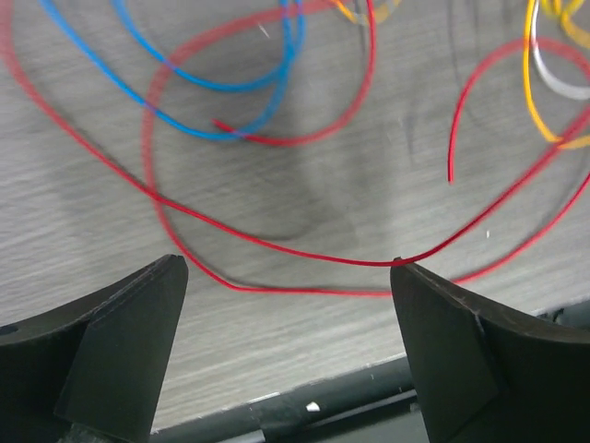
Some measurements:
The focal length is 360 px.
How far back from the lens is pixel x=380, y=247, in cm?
17.8 centimeters

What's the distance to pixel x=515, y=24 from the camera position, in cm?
15.4 centimeters

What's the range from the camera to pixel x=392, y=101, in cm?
15.8 centimeters

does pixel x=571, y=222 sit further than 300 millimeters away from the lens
No

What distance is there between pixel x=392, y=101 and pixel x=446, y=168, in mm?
42 millimeters

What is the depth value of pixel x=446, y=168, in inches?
6.7 inches

